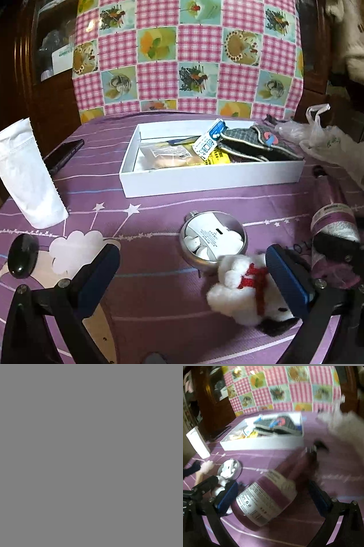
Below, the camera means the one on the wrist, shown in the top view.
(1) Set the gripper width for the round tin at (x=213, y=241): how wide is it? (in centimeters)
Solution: 6.2 centimeters
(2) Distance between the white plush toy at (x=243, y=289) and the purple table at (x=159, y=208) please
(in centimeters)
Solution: 13.8 centimeters
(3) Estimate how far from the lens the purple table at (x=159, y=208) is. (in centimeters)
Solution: 21.0 centimeters
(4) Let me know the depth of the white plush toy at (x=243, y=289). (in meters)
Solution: 0.102 meters
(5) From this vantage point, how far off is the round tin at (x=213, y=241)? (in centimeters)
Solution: 15.2 centimeters
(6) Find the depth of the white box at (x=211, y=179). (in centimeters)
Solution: 22.4 centimeters
